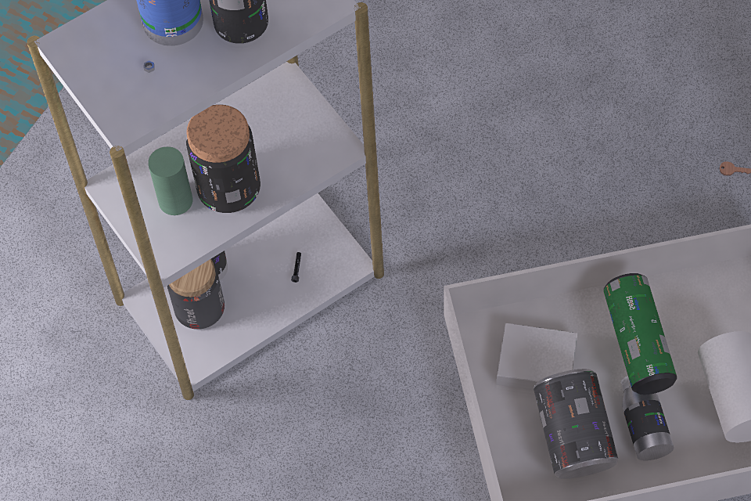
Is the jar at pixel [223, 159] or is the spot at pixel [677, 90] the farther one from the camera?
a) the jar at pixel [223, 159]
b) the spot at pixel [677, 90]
b
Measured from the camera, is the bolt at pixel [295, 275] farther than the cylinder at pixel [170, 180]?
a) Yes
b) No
a
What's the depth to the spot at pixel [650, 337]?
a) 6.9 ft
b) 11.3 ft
a
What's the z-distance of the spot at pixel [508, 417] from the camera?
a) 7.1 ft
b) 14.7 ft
a
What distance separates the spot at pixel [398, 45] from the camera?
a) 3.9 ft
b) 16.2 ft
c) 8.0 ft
c
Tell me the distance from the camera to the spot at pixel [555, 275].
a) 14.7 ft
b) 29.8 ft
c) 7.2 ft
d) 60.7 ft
c
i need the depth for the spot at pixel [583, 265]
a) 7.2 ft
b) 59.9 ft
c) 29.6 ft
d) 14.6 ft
a
